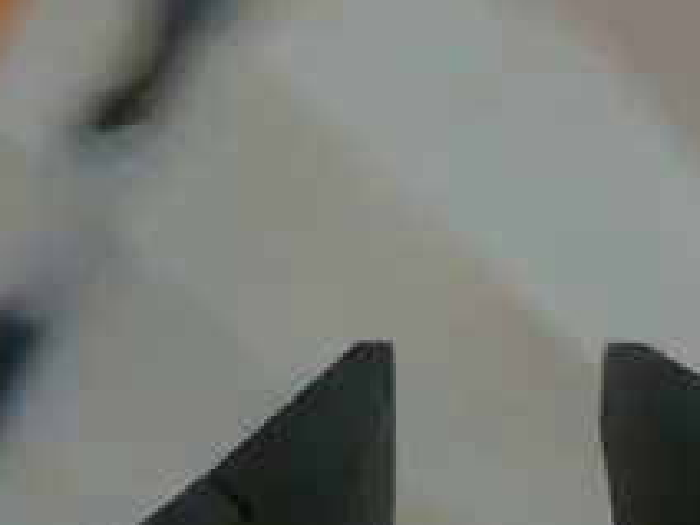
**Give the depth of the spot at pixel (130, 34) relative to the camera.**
196 mm.

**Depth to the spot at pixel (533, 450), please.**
225 mm.

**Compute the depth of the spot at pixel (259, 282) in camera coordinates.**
211 mm.

